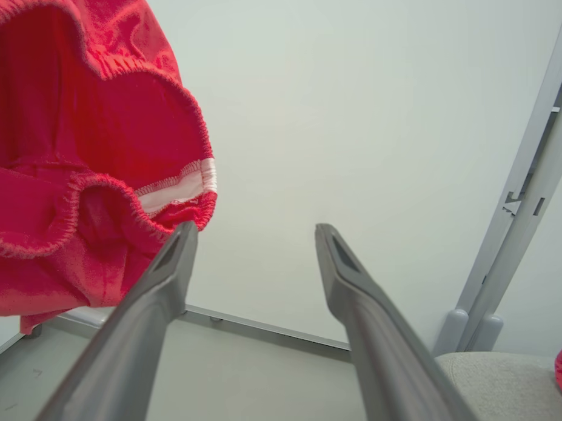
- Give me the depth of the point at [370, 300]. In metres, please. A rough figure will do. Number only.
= 0.08
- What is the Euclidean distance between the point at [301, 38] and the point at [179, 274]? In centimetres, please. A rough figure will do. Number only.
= 56
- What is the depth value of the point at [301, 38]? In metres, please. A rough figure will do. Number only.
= 0.53
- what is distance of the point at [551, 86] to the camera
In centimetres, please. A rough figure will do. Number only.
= 52
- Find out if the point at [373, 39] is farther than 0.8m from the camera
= No
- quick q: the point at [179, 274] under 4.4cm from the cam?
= No
